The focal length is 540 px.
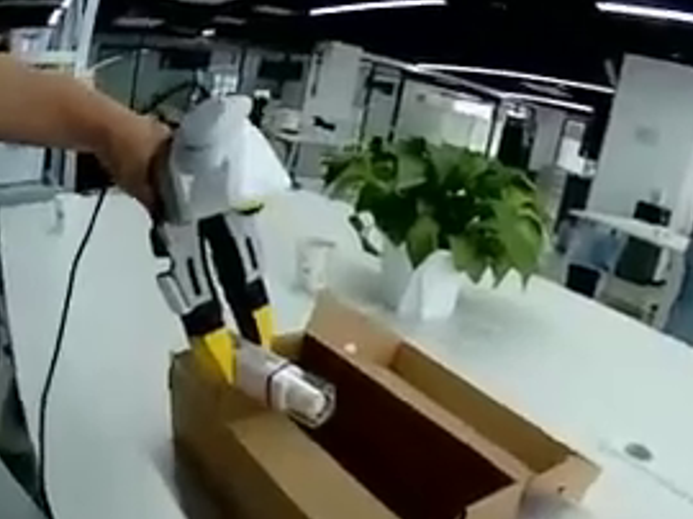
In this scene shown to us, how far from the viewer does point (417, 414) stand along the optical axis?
43.8cm

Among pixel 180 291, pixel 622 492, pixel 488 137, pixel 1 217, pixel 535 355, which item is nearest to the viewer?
pixel 180 291

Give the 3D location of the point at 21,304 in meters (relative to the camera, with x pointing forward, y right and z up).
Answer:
(0.762, -0.525, -0.044)

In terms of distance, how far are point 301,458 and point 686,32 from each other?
556.6 centimetres

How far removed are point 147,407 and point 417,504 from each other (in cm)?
30.6

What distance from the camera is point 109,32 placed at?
20.378 ft

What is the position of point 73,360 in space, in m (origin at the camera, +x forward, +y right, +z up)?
(0.621, -0.351, -0.110)

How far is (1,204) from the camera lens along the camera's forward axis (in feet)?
5.889

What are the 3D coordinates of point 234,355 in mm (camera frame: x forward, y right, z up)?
(394, -84, -69)

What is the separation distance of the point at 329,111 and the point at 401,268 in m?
5.906

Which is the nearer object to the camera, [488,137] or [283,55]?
[488,137]

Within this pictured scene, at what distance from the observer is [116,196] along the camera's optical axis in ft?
5.376

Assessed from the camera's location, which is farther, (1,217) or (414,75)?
(414,75)

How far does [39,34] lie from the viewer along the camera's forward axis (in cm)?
286.4

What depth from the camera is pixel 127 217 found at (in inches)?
53.83

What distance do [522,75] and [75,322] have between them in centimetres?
595.0

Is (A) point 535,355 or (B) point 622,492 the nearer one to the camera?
(B) point 622,492

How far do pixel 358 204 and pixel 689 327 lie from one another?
2.456 meters

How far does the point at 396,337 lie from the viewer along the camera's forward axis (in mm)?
666

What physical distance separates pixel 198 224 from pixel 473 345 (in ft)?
1.840

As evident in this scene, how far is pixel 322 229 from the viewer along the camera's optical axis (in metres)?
1.476

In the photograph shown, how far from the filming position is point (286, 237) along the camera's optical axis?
52.60 inches

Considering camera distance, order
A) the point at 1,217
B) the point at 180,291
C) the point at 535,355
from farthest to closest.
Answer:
the point at 1,217
the point at 535,355
the point at 180,291
